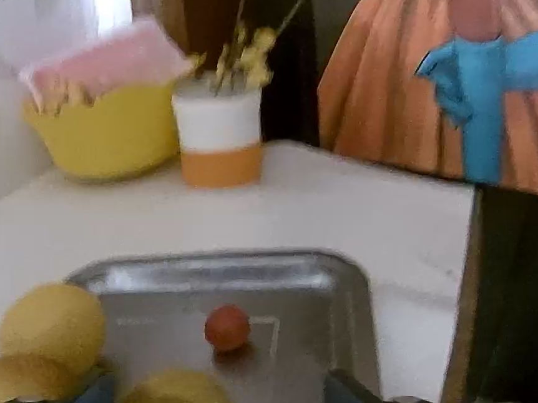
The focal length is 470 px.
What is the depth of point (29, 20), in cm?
48.5
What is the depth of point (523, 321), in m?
0.71
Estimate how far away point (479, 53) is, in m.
0.54
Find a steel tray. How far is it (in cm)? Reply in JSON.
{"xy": [214, 268], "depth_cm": 31.0}
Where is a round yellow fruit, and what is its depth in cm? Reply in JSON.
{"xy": [52, 329], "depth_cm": 22.1}
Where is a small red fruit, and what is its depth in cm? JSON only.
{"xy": [228, 327], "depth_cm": 24.6}
